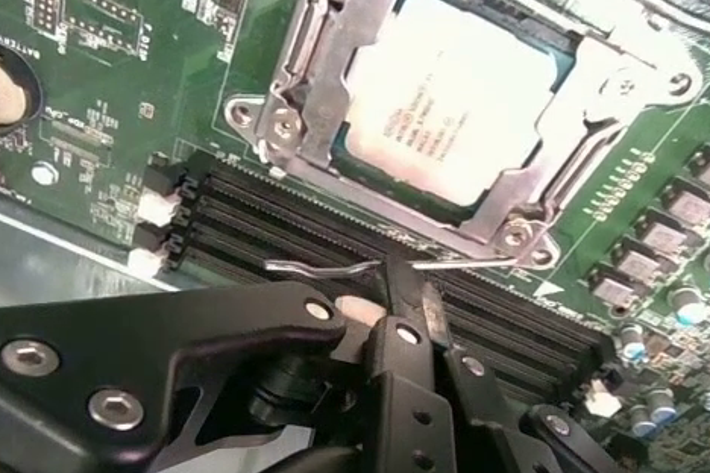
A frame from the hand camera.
1. Planning a pinch grasp: is the cpu seen at [463, 91] narrower than the 8.2cm finger gap? Yes or no?
Yes
2. Tell me how far into the scene the cpu seen at [463, 91] sits, measured from the camera. [centimetres] Just the number.
14.4
